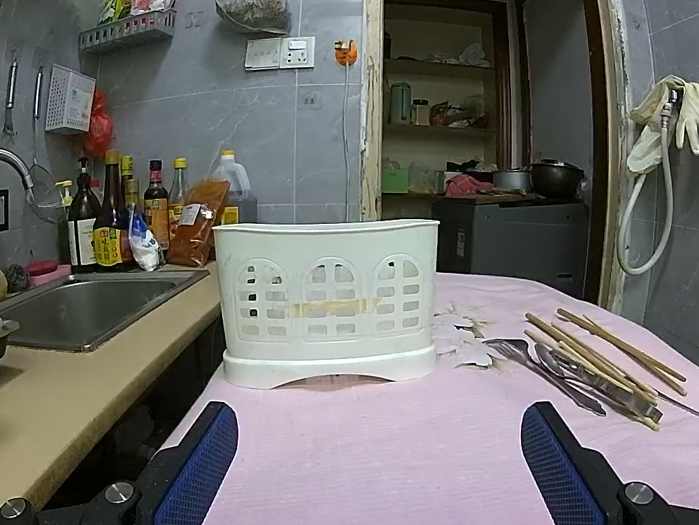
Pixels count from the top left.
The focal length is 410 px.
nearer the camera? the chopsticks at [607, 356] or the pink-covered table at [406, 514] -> Between the chopsticks at [607, 356] and the pink-covered table at [406, 514], the lens is nearest to the pink-covered table.
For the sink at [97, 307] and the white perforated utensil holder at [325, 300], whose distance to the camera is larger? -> Looking at the sink at [97, 307] and the white perforated utensil holder at [325, 300], the one further back is the sink.
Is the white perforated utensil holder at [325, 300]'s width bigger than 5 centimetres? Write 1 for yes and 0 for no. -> 1
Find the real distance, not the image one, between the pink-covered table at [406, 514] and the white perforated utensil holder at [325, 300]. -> The segment joining the pink-covered table at [406, 514] and the white perforated utensil holder at [325, 300] has a length of 176 millimetres.
